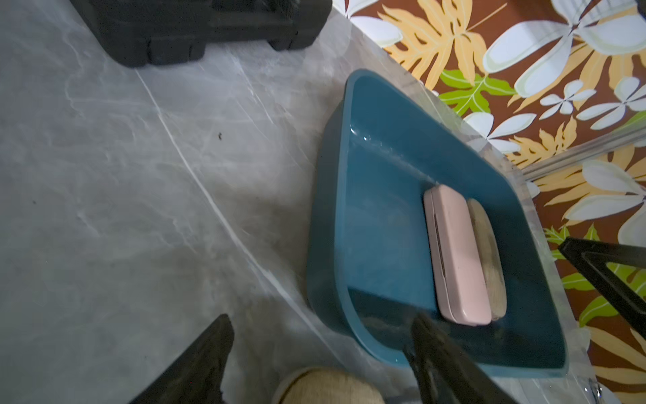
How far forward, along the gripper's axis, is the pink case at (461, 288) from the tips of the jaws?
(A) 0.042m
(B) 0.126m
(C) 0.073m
B
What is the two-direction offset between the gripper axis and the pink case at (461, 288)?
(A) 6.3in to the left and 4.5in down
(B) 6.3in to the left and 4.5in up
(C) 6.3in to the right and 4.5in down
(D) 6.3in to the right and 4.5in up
C
